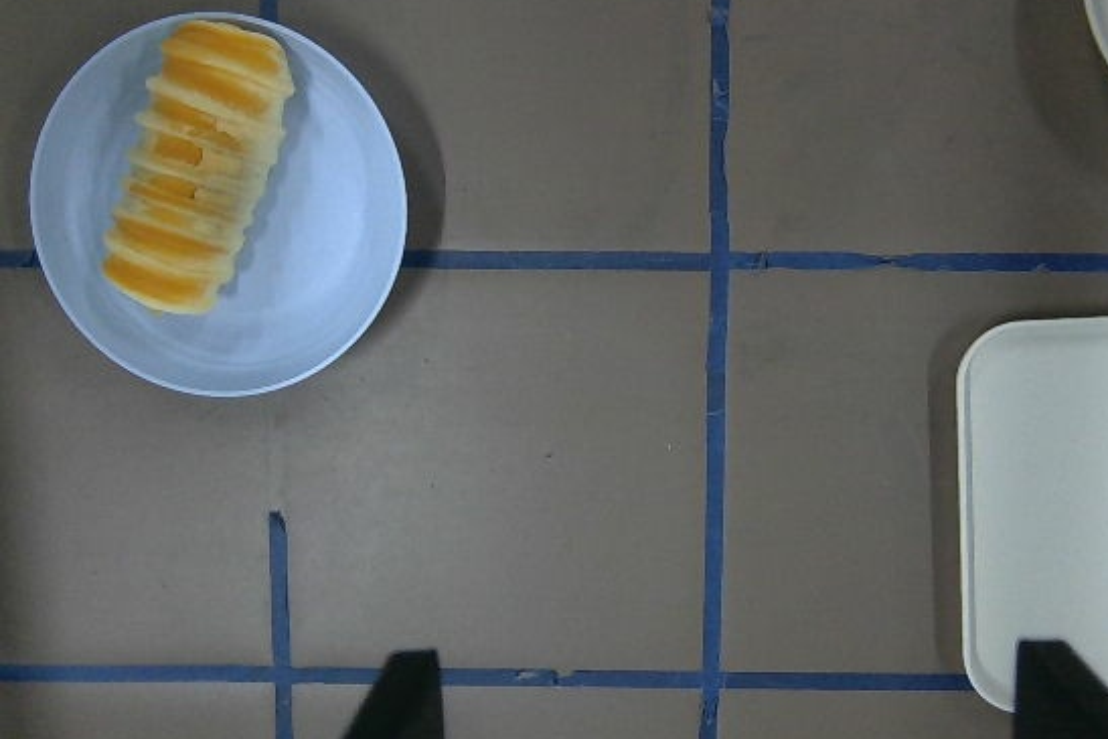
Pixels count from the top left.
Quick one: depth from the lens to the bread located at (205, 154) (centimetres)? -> 47.2 cm from the camera.
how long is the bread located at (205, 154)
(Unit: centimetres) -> It measures roughly 15.0 cm.
